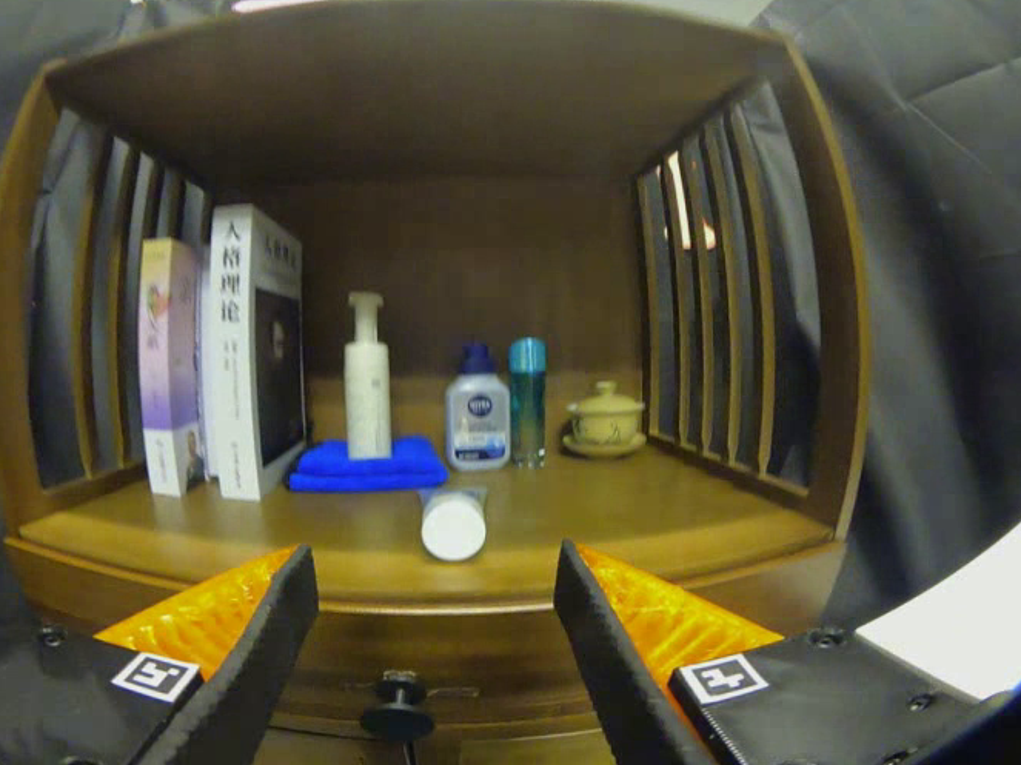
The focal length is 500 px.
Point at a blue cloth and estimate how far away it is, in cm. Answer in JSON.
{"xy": [324, 470], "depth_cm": 40.3}
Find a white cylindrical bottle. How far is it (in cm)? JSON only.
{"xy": [365, 354], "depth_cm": 46.9}
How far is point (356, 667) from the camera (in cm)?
21.1
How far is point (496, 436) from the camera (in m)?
0.465
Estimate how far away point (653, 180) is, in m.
0.517
